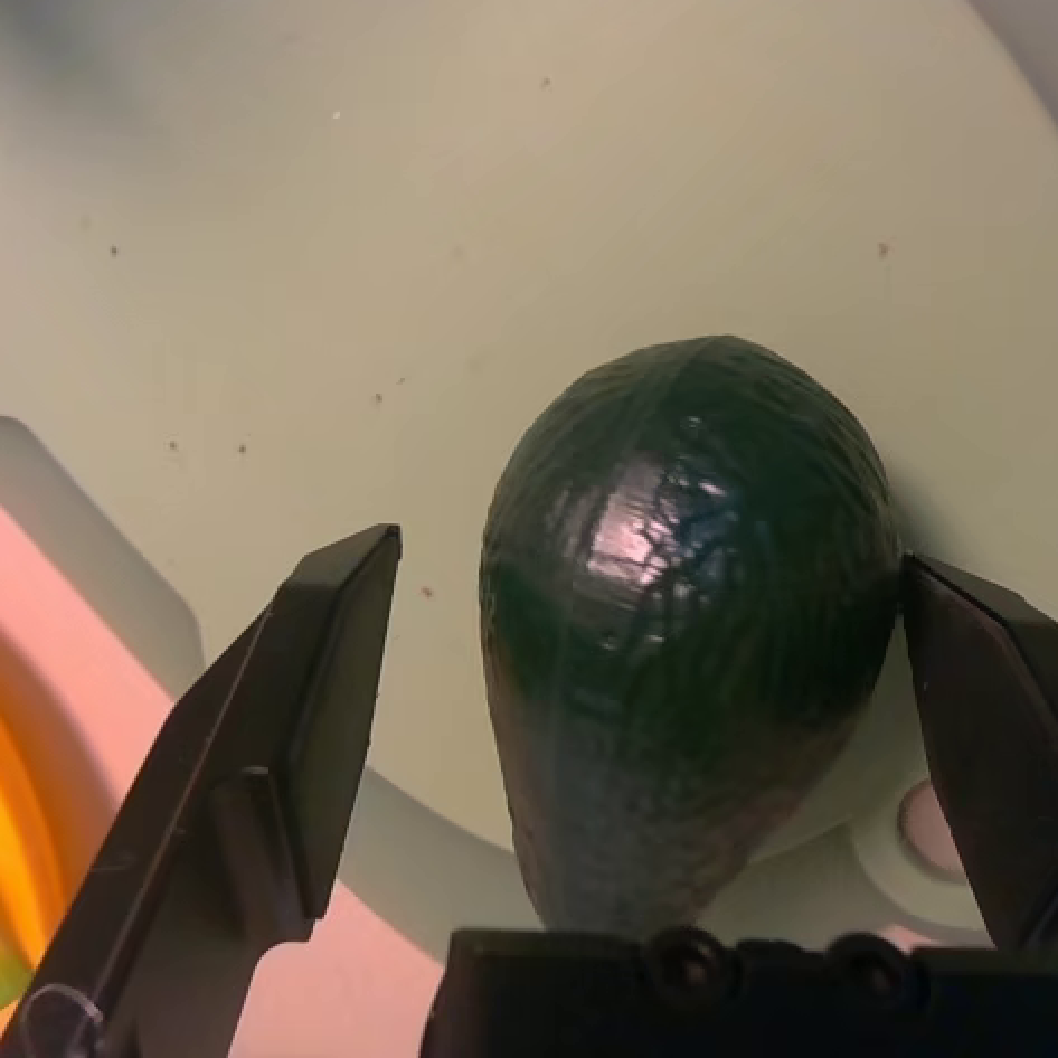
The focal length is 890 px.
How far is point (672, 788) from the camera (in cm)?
10.1
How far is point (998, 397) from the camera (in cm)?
13.1
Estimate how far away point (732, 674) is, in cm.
9.7
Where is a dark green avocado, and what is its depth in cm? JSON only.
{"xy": [694, 549], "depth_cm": 9.6}
